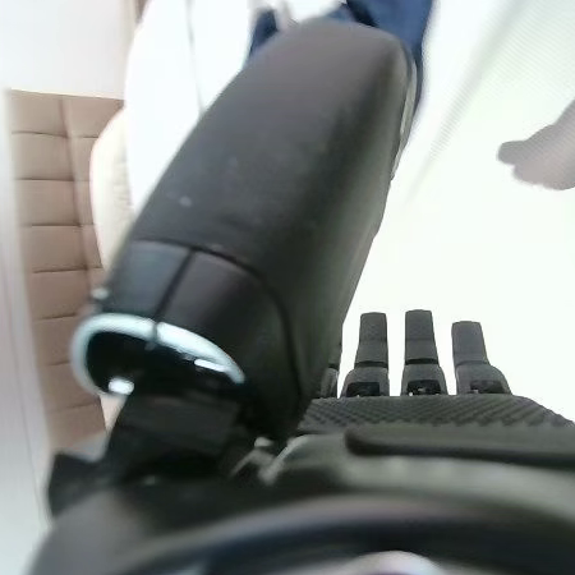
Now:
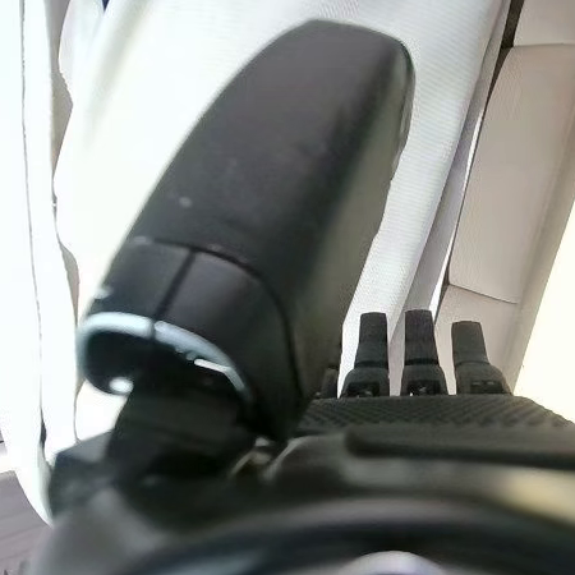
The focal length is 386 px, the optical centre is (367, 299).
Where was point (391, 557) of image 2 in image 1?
moved
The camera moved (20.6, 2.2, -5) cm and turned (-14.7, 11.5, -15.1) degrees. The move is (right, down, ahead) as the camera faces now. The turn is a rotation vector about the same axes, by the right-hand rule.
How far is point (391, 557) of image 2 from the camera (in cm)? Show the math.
In image 1: it moved, so can't triangulate
Depth by eye ≈ 4.7 cm
